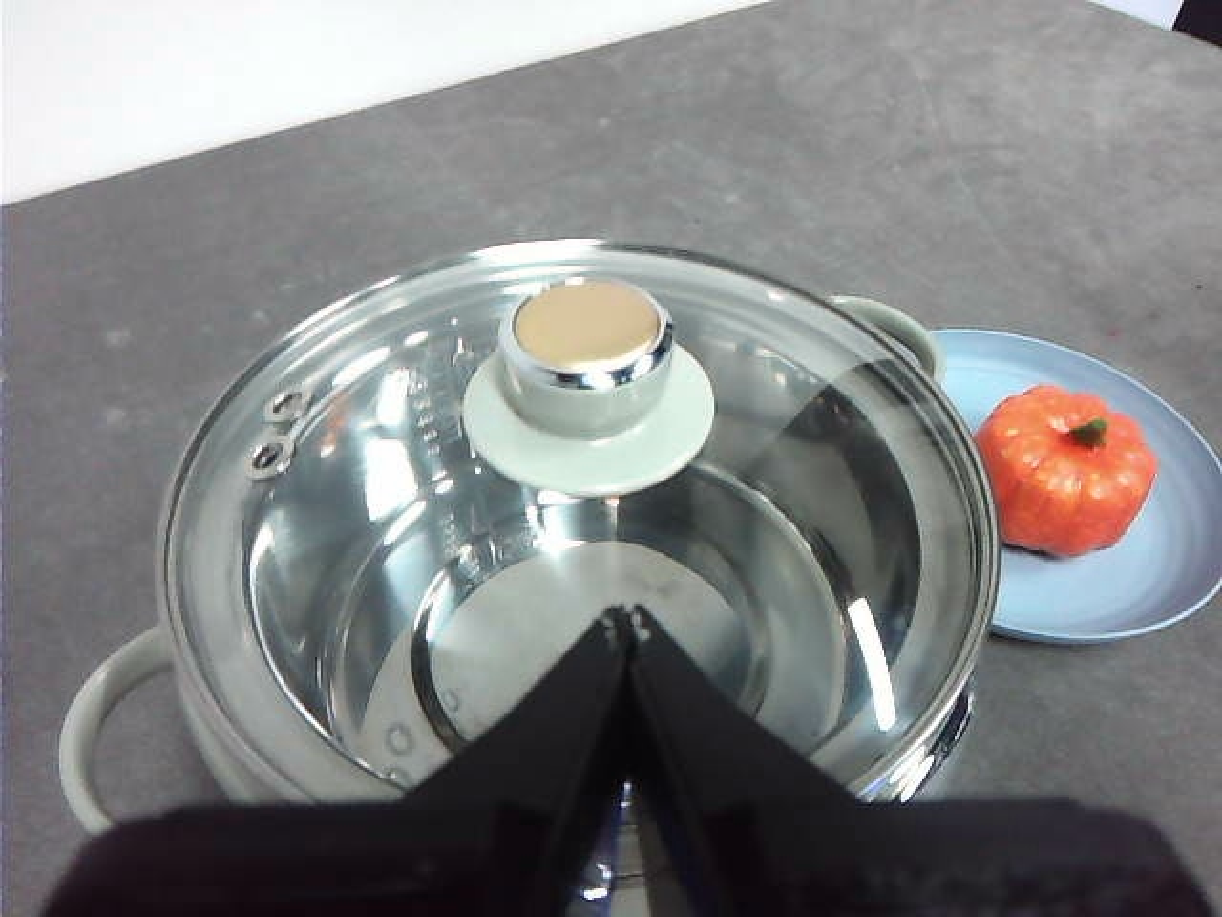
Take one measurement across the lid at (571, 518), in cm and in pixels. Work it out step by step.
Real size: about 24.2 cm
Opposite edges: (166, 521), (989, 515)
Apparent size = sqrt((989 - 166)^2 + (521 - 515)^2) = 823 px
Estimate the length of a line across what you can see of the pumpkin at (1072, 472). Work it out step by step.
Real size: about 7.7 cm
Opposite edges: (1049, 387), (1093, 549)
Apparent size = sqrt((1093 - 1049)^2 + (549 - 387)^2) = 168 px
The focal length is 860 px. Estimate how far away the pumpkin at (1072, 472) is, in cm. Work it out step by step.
Depth = focal length * real size / apparent size = 860 * 7.7 / 168 = 39.4 cm
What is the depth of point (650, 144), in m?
0.68
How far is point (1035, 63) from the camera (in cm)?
78.8
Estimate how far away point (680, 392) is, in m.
0.24
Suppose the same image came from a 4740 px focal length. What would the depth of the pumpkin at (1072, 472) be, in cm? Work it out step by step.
Depth = focal length * real size / apparent size = 4740 * 7.7 / 168 = 217.2 cm
